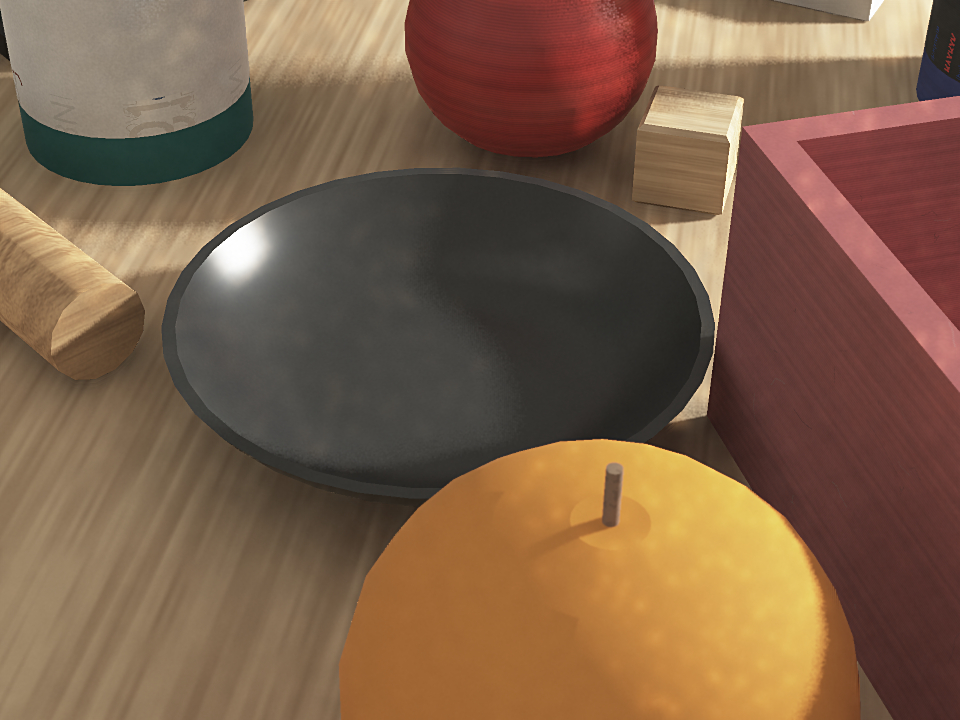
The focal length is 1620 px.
Find the distance between the bowl at column 433, row 328 and the camera. (in inches) Round it. Just the number.
15
Find the distance between the spot at column 666, row 169 and the camera. (in inches) Round it. Just the number.
17
Find the distance between the block at column 687, row 149 and the camera. (in inches) Round it. Just the number.
17
Find the distance between the spot at column 482, row 230 and the camera. (in inches) Round it. Just the number.
16
Find the distance between the spot at column 940, row 363 and the camera. (in inches) Round it. Just the number.
10
